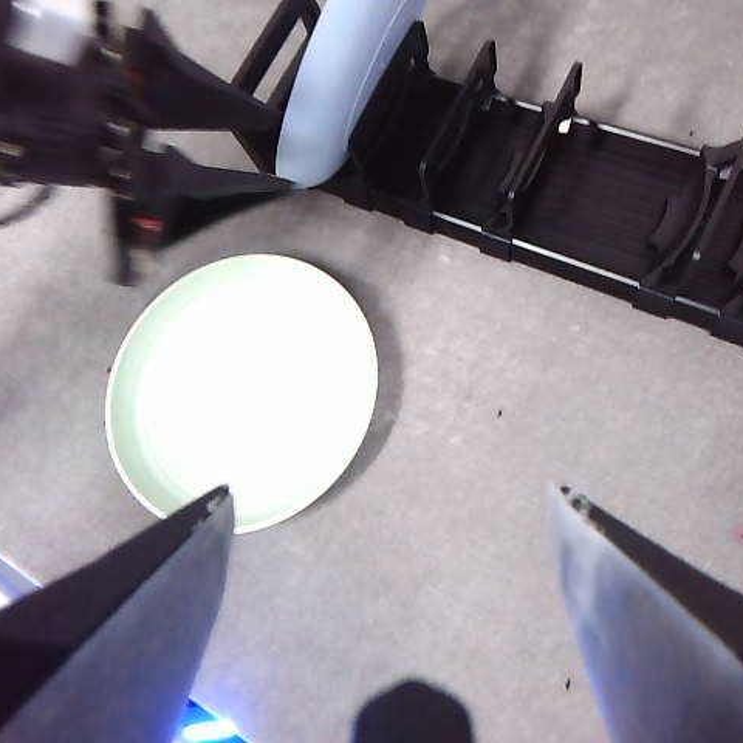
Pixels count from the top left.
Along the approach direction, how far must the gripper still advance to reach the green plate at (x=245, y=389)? 35.2 cm.
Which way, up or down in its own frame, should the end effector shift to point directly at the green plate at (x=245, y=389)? Down.
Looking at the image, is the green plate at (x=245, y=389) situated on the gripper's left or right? Left.
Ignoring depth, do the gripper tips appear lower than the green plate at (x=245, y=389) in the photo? Yes.
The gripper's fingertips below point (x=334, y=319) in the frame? Yes.
